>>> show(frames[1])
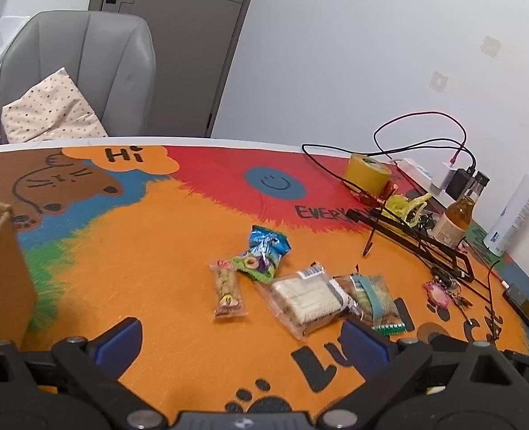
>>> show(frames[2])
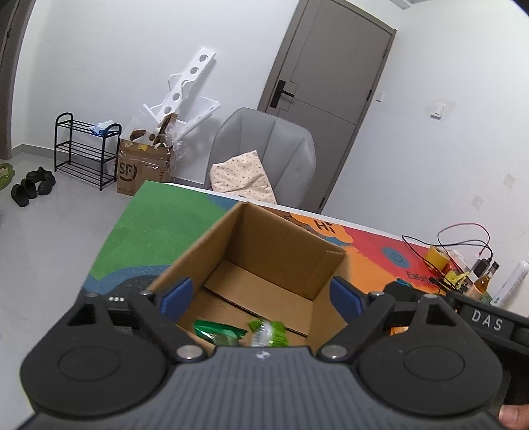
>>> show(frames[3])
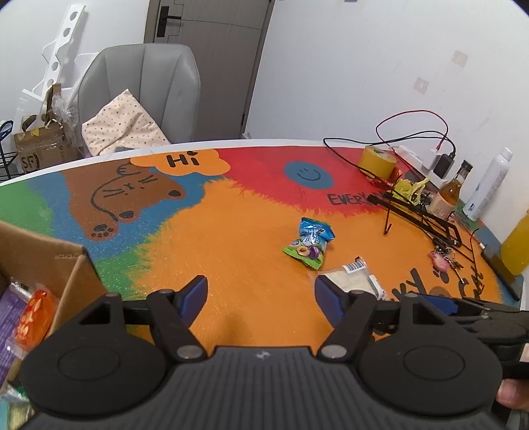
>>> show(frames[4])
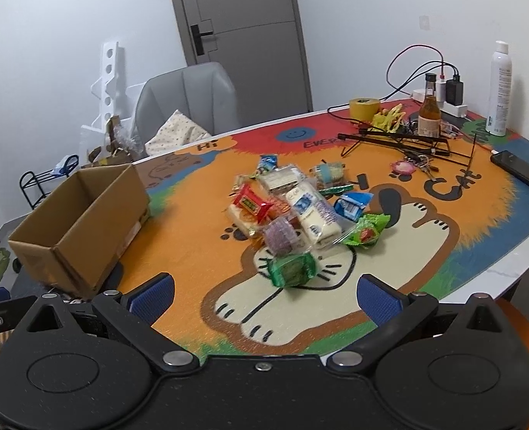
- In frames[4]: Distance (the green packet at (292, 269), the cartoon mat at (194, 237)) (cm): 18
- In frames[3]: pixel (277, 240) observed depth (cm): 30
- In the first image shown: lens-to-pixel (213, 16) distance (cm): 170
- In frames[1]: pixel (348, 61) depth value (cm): 114
